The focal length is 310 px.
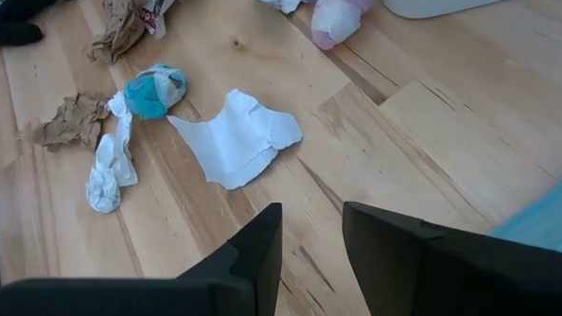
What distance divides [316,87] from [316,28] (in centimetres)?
4.5

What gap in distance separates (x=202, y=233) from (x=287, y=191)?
7.3 cm

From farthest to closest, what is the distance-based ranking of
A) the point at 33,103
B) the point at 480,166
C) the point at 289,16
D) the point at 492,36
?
1. the point at 33,103
2. the point at 289,16
3. the point at 492,36
4. the point at 480,166

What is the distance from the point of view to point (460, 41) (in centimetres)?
22.2

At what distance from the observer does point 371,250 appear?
0.262ft

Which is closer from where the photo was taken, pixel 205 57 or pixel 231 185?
pixel 231 185

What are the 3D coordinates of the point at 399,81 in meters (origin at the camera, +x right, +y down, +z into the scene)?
(0.088, -0.057, 0.227)

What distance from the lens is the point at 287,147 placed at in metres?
0.23

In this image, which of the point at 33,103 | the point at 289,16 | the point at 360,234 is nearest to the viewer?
the point at 360,234

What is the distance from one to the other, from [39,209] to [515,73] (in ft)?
1.39

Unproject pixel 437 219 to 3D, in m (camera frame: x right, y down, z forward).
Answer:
(0.097, 0.038, 0.188)

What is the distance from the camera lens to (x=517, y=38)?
0.21 metres

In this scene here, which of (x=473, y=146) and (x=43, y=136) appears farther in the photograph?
(x=43, y=136)

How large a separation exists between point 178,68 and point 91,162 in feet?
0.41

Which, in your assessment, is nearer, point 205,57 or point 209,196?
point 209,196

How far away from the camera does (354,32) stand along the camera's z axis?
0.25 metres

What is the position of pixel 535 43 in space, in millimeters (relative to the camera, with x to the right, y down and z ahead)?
(172, -78, 205)

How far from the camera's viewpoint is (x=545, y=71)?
0.20m

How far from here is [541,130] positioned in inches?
7.33

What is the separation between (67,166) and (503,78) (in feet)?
1.27

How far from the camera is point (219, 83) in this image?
0.28 meters

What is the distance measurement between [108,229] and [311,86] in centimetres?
21.3

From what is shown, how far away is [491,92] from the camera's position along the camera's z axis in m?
0.20
